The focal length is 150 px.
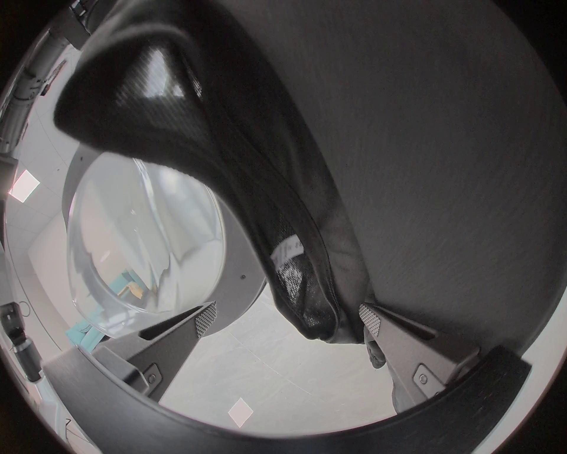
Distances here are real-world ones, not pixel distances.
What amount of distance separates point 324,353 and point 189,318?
0.374 meters

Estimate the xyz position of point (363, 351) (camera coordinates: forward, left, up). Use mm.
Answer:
(258, -176, -275)

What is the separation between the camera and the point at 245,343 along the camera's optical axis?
1.440 feet

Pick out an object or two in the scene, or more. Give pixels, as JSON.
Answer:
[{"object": "hem", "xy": [307, 296]}]

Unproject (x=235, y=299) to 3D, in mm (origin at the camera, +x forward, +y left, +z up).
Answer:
(242, 83, -123)

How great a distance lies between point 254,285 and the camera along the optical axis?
243 millimetres

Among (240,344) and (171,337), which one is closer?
(171,337)

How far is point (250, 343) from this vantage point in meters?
0.430

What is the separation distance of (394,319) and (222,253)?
0.688ft

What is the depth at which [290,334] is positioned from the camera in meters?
0.398

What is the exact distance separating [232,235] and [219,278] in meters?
0.076

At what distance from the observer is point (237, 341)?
0.460 m

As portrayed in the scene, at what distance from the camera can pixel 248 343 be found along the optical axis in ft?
1.421

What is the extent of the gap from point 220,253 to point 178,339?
16.0 cm

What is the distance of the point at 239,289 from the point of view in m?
0.238

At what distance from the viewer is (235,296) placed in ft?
0.787
